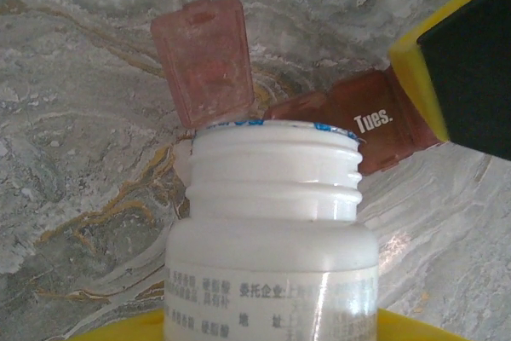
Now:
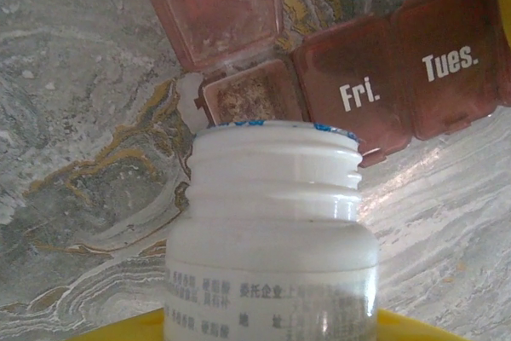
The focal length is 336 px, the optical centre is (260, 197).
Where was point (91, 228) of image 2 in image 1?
[93, 273]
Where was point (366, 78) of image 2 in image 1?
hidden
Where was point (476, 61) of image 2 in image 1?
[391, 119]
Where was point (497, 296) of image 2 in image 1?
[465, 324]
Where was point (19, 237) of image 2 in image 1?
[23, 285]
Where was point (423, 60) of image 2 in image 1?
[354, 118]
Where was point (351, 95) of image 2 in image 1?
hidden
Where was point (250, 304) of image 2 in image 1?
moved
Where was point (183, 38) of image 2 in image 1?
[185, 103]
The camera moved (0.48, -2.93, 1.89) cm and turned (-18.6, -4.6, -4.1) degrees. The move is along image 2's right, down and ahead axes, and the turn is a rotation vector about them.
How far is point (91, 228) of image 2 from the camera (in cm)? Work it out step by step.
Match in image 1: (93, 273)
Lens distortion: small
With the camera's turn undone = (93, 273) rotated by (18.6, 4.6, 4.1) degrees = (127, 151)
Shift in y = 151 - 228 = -77 px
Pixels from centre = 151 - 197 = -46 px
Depth = (focal length · move down - pixels from centre · move ahead) / shift = (336 · (-2.93) - (-46) · 1.89) / (-77) = (-984.48 - (-86.94)) / (-77) = -897.54 / (-77) = 11.7 cm
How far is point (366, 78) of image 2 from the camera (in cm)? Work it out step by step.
Match in image 1: hidden, so can't triangulate
Depth ≈ 9.3 cm
